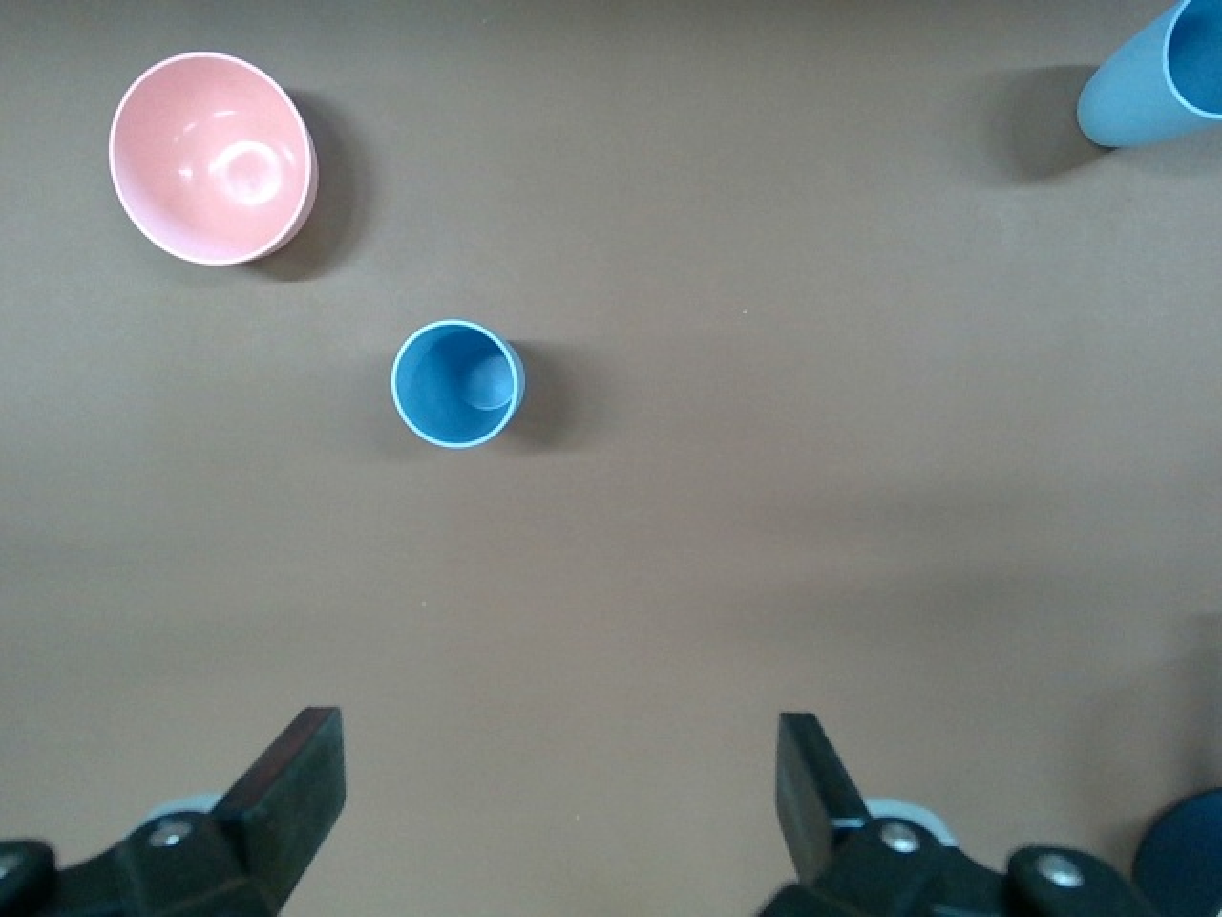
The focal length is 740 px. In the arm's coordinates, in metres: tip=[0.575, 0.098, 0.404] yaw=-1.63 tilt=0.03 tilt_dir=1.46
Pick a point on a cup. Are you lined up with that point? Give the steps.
Cup: pixel (455, 373)
Going straight down, the gripper lands at: (613, 478)
Error right in the image ~ -0.116 m
Error up in the image ~ 0.081 m
Image right, in the arm's axes = (cos(yaw), sin(yaw)) = (cos(-1.63), sin(-1.63)) = (-0.059, -0.998)
Image up, in the arm's axes = (-sin(yaw), cos(yaw)) = (0.998, -0.059)
Move = error right * image right + error up * image up = -0.116 * (-0.059, -0.998) + 0.081 * (0.998, -0.059) = (0.088, 0.111) m
Target = tip + move = (0.575, 0.098) + (0.088, 0.111) = (0.663, 0.209) m
Distance to move = sqrt(0.088**2 + 0.111**2) = 0.142 m
Lined up (within 0.02 m)? 0.142 >= 0.02, so no
